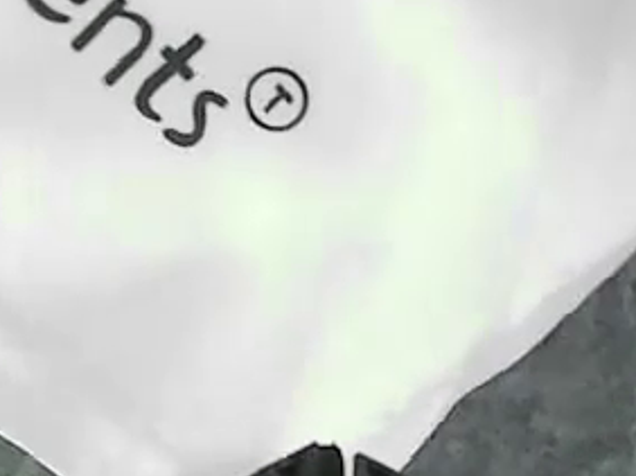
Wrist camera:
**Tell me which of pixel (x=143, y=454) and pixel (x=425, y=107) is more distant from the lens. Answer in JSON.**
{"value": "pixel (x=143, y=454)"}

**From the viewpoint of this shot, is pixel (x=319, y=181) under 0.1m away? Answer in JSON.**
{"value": false}

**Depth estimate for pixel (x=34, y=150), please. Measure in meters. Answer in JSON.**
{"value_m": 0.227}

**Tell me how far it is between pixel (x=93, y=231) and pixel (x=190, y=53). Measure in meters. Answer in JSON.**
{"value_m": 0.046}

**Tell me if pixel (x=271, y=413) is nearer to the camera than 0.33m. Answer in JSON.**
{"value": true}

